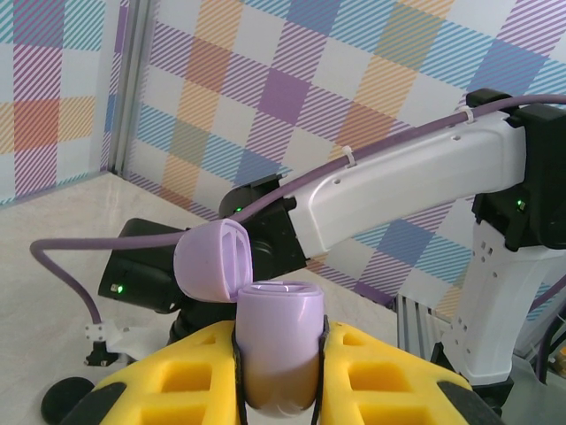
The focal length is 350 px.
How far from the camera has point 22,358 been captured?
38.5 centimetres

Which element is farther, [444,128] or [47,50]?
[47,50]

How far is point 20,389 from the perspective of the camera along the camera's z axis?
35.8 cm

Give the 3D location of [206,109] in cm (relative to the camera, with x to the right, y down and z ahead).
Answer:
(-15.7, -22.8, 75.9)

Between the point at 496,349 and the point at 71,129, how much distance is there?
2.589ft

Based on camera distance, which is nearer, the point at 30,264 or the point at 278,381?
the point at 278,381

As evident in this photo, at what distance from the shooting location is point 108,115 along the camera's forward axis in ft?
2.542

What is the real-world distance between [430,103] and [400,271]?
0.352 metres

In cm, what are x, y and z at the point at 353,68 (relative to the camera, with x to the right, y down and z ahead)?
(14.1, -27.2, 64.8)

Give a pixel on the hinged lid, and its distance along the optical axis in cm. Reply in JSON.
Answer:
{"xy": [212, 260], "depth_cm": 8.7}

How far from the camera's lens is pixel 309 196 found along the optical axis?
257 mm

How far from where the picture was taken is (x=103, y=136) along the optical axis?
30.98 inches

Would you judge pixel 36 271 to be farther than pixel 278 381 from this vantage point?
Yes

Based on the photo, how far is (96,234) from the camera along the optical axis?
605 millimetres

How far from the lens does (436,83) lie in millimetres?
618

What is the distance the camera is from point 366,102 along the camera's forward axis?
662 mm

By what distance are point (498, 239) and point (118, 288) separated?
1.086ft

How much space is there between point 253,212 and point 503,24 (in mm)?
580
